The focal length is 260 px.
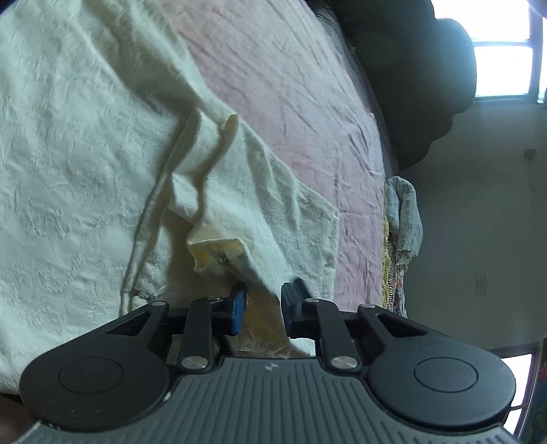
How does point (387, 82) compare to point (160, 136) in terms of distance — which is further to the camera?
point (387, 82)

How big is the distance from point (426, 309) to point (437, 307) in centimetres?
10.9

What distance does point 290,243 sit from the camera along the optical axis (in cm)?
23.1

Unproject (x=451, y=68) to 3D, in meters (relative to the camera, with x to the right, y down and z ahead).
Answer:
(1.122, -1.027, 1.031)

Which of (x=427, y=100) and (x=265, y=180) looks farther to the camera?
(x=427, y=100)

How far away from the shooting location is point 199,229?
0.140 m

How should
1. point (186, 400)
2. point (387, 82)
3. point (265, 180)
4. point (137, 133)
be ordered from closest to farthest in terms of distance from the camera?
point (186, 400) < point (137, 133) < point (265, 180) < point (387, 82)

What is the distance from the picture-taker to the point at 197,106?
0.527 feet

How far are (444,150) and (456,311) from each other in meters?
1.455

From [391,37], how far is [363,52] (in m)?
0.208

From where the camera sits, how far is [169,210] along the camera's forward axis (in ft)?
0.468

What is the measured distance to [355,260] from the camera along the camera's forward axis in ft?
1.605

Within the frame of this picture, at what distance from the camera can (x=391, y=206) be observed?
3.399ft

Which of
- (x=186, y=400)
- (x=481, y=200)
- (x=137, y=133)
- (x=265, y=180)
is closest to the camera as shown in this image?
(x=186, y=400)

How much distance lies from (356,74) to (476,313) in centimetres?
217.7

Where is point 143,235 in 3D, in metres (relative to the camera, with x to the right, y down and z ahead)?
(-0.073, 0.001, 0.133)

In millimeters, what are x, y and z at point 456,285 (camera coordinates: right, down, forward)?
(1640, 468, 1783)

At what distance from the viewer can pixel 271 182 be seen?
207 millimetres

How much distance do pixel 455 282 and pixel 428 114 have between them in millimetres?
1428

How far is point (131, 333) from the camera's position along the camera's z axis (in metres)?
0.077

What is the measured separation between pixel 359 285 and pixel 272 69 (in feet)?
1.421

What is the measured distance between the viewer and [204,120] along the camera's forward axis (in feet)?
0.519

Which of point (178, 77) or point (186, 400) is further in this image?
point (178, 77)
